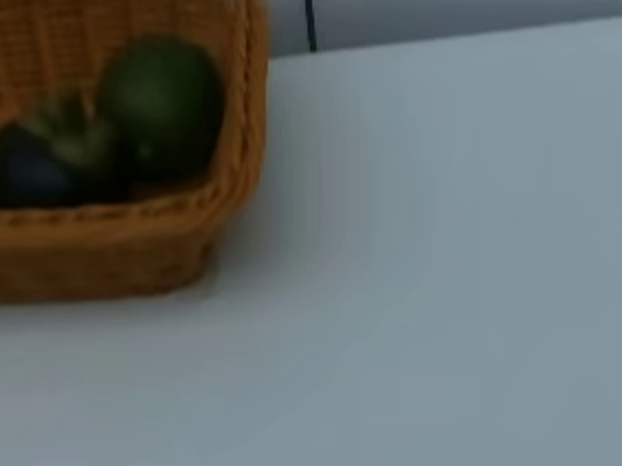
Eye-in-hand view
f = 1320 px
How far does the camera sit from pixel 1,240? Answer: 52.3 cm
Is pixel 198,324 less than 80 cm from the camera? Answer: yes
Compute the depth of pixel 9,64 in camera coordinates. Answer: 69.1 cm
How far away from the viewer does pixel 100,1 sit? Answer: 67.2 cm
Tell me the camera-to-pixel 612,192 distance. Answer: 61.3 cm
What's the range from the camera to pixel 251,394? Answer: 53.6 cm
